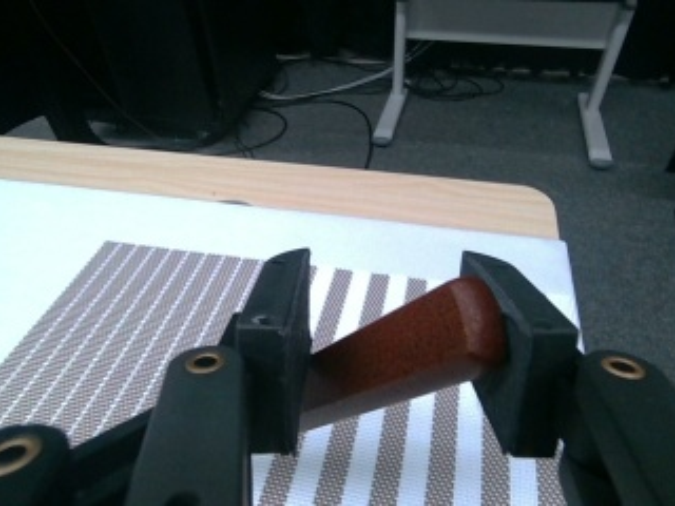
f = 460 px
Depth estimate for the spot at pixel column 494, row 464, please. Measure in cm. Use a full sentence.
The z-distance from the camera to the spot at pixel column 494, row 464 is 20.0 cm.
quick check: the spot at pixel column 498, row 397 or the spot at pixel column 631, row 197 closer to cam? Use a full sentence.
For the spot at pixel column 498, row 397 versus the spot at pixel column 631, row 197, closer to the camera is the spot at pixel column 498, row 397.
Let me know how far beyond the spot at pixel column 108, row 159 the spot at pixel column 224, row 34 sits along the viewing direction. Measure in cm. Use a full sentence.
The spot at pixel column 224, row 34 is more remote from the camera than the spot at pixel column 108, row 159 by 105.4 cm.
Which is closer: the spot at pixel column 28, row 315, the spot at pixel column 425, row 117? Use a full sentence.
Between the spot at pixel column 28, row 315 and the spot at pixel column 425, row 117, the one that comes first in depth is the spot at pixel column 28, row 315.
